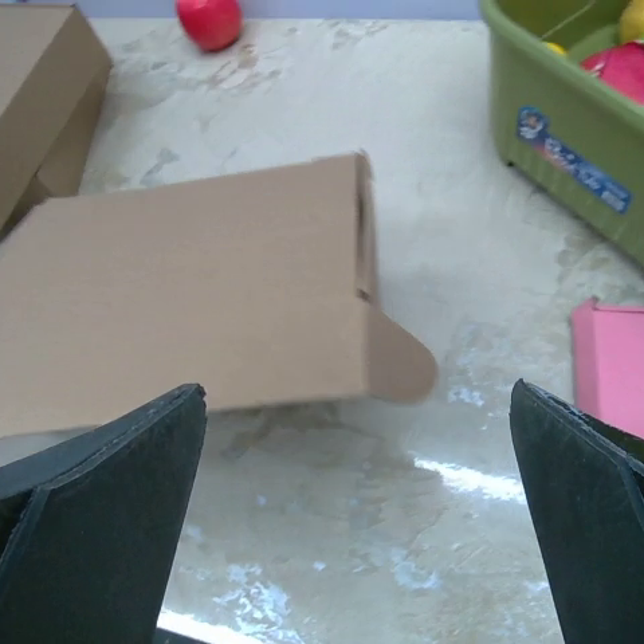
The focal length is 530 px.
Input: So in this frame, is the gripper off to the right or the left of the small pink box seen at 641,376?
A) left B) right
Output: A)
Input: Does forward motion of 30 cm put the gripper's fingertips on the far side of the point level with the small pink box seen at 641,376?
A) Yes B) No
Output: A)
